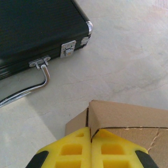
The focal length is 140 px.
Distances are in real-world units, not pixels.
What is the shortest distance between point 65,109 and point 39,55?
0.316 ft

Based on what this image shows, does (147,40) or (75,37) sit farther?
(147,40)

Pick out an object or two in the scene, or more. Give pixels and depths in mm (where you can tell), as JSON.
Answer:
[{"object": "cardboard wall", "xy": [144, 119]}, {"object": "chrome handle", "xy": [19, 92], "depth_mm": 218}]

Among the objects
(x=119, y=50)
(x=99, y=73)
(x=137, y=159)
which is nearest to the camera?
(x=137, y=159)

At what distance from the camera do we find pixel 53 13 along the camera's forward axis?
0.711ft

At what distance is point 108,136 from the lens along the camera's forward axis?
7.6 centimetres

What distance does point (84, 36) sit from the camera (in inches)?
9.16

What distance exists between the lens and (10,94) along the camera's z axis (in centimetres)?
22.4

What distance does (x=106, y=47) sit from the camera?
11.84 inches

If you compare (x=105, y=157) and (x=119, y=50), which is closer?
(x=105, y=157)

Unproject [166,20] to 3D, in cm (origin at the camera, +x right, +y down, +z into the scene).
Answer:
(23.7, -18.5, 38.3)

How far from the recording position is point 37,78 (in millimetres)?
242

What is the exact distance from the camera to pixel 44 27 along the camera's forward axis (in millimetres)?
204

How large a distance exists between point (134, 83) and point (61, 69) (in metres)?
0.154

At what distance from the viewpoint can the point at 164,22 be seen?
0.378m

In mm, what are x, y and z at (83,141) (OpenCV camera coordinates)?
(0, 30, 72)

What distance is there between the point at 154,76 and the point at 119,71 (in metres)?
0.087
